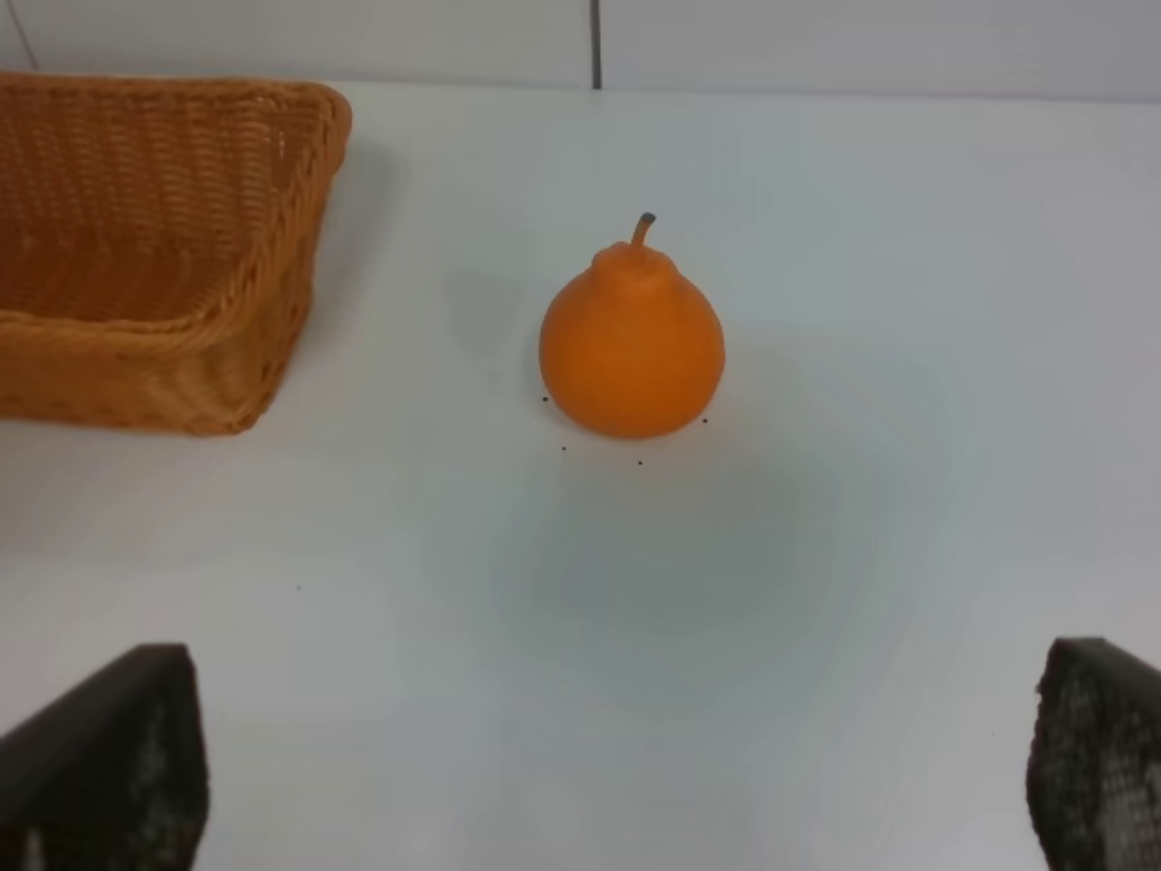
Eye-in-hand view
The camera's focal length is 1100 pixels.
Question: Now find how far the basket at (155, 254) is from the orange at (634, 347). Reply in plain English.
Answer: They're about 29.9 centimeters apart.

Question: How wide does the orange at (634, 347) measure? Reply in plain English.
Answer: Just about 8.1 centimeters.

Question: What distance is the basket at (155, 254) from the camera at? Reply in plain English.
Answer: 61.0 centimeters or so.

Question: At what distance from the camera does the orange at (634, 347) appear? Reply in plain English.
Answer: Roughly 46.8 centimeters from the viewpoint.

